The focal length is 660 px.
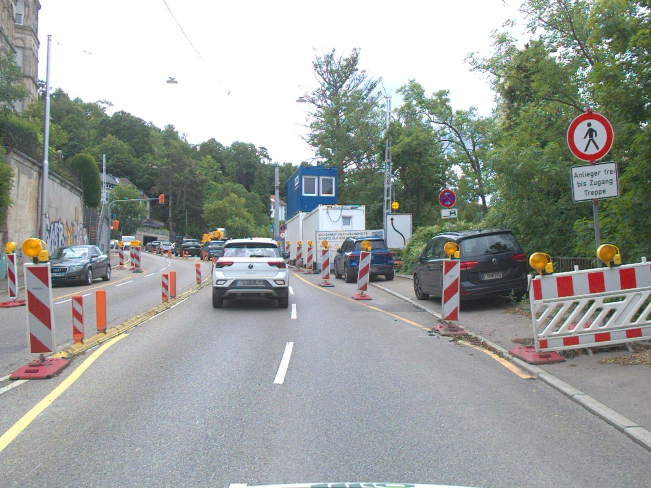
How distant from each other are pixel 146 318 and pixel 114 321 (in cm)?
58

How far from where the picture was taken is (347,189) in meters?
47.4

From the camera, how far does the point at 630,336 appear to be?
835 centimetres

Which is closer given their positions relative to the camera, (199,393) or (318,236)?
(199,393)

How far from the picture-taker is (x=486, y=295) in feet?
45.4

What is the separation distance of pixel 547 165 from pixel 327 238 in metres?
17.7

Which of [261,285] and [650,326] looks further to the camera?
[261,285]

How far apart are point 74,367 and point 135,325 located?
3.67m

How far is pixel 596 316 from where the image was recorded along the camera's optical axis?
11.0 metres

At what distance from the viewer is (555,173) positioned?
15.8m

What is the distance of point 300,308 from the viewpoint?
15.1 meters

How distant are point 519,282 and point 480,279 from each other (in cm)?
271

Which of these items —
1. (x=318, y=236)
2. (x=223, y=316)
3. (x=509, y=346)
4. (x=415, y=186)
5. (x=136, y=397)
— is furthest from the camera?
(x=415, y=186)

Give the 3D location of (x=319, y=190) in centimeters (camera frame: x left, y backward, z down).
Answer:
(40, -4181, -322)

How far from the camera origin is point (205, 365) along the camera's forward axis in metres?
8.20

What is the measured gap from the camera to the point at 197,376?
25.0 feet

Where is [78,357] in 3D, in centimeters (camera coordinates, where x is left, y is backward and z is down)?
(336, -897, 147)

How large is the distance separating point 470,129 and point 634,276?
26407 millimetres

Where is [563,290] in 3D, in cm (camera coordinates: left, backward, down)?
(-304, -837, 56)

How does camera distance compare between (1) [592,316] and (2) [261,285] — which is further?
(2) [261,285]

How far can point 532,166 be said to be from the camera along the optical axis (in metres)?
15.2

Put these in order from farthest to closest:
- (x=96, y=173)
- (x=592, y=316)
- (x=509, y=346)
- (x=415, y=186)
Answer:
1. (x=96, y=173)
2. (x=415, y=186)
3. (x=592, y=316)
4. (x=509, y=346)

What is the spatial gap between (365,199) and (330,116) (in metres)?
13.0
